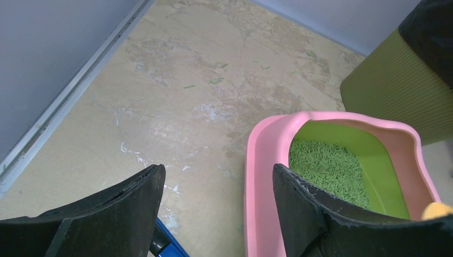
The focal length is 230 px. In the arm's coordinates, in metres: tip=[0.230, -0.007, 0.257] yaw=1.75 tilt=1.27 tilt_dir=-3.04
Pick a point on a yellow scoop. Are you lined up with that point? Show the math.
Yellow scoop: at (438, 210)
Where the gripper would land if lowered vertically: (187, 208)
Error right in the picture: about 0.327 m
Error up in the picture: about -0.007 m
Picture right, in the arm's axes = (cos(yaw), sin(yaw)) = (cos(1.75), sin(1.75)) = (-0.178, 0.984)
Picture up, in the arm's axes = (-sin(yaw), cos(yaw)) = (-0.984, -0.178)
Move = error right * picture right + error up * picture up = 0.327 * (-0.178, 0.984) + (-0.007) * (-0.984, -0.178) = (-0.051, 0.323) m
Target = tip + move = (0.230, -0.007) + (-0.051, 0.323) = (0.179, 0.316) m
Distance to move = sqrt((-0.051)^2 + 0.323^2) = 0.327 m
Lined up (within 0.02 m)? 0.327 >= 0.02, so no
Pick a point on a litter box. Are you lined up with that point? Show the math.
Litter box: at (382, 141)
Where the gripper would land if lowered vertically: (187, 208)
Error right in the picture: about 0.311 m
Error up in the picture: about 0.104 m
Picture right, in the arm's axes = (cos(yaw), sin(yaw)) = (cos(1.75), sin(1.75)) = (-0.178, 0.984)
Picture up, in the arm's axes = (-sin(yaw), cos(yaw)) = (-0.984, -0.178)
Move = error right * picture right + error up * picture up = 0.311 * (-0.178, 0.984) + 0.104 * (-0.984, -0.178) = (-0.158, 0.288) m
Target = tip + move = (0.230, -0.007) + (-0.158, 0.288) = (0.072, 0.281) m
Distance to move = sqrt((-0.158)^2 + 0.288^2) = 0.328 m
Lined up (within 0.02 m)? 0.328 >= 0.02, so no
